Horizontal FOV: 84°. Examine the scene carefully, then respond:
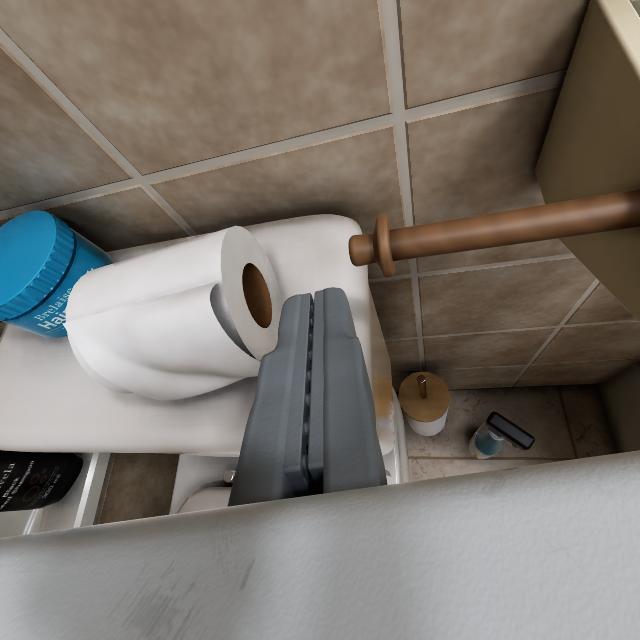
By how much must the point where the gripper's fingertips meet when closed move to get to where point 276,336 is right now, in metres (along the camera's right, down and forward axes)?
(-0.029, 0.022, 0.085)

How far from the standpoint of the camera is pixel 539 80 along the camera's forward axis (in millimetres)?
203

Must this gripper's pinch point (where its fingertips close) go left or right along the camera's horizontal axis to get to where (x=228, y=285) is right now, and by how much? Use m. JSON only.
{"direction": "left", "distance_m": 0.047}

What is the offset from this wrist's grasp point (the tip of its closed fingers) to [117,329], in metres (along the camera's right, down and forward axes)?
(-0.106, 0.016, 0.038)

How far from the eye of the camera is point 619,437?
0.742m

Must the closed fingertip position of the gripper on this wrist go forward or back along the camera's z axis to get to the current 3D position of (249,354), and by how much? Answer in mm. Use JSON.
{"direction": "forward", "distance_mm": 43}

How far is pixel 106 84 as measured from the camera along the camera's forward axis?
0.209m

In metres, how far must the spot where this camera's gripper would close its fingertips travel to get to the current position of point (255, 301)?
0.102

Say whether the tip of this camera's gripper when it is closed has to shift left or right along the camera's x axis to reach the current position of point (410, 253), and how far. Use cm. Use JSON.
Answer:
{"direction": "right", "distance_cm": 4.2}

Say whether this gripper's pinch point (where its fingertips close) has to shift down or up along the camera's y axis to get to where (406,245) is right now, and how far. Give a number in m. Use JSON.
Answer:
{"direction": "up", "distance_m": 0.023}

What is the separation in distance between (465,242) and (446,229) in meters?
0.010

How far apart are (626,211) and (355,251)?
0.353ft

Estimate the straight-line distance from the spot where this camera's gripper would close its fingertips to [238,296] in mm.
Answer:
61

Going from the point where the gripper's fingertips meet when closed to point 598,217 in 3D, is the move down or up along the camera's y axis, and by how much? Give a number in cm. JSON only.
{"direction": "up", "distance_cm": 3.0}

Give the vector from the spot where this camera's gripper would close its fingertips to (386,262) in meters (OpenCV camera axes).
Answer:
(0.030, -0.015, 0.013)

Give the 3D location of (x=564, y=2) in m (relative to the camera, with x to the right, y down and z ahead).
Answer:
(0.117, -0.152, 0.169)

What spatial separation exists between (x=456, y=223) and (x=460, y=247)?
0.011 metres

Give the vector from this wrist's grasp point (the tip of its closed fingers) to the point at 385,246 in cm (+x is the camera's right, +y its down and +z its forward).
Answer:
(2.9, -2.1, 1.0)

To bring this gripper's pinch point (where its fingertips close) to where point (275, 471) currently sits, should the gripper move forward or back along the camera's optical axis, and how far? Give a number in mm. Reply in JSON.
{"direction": "back", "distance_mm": 80}

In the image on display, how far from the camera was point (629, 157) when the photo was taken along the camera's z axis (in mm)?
149
